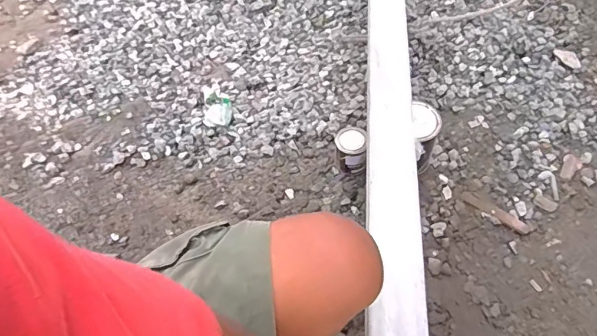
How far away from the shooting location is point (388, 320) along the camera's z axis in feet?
1.876

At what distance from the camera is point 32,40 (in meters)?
1.298

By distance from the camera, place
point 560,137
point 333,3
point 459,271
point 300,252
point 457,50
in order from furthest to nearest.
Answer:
point 333,3
point 457,50
point 560,137
point 459,271
point 300,252

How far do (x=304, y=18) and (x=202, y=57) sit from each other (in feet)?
1.064

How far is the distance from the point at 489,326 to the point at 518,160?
39.0 cm

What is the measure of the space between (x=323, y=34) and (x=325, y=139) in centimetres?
40.1

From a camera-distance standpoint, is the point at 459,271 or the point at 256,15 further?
the point at 256,15

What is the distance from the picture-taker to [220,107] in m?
1.150

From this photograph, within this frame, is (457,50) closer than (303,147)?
No

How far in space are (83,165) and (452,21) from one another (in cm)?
100.5

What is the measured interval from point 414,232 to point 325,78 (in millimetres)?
636

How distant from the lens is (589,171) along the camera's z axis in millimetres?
968

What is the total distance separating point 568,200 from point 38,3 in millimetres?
1553

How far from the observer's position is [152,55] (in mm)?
1271

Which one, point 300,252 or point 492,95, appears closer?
point 300,252

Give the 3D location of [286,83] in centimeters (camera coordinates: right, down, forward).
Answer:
(-2.9, -22.4, 119.9)

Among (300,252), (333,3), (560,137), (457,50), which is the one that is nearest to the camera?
(300,252)

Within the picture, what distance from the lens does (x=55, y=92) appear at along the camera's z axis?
1157 mm

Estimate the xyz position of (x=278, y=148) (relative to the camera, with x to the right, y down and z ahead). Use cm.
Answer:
(-4.4, -4.4, 104.2)

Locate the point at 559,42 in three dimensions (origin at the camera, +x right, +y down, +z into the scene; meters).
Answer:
(0.752, -0.363, 1.239)

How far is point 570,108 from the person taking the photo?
1092 mm

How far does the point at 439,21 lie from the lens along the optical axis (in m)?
1.233

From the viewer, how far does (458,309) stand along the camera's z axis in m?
0.820
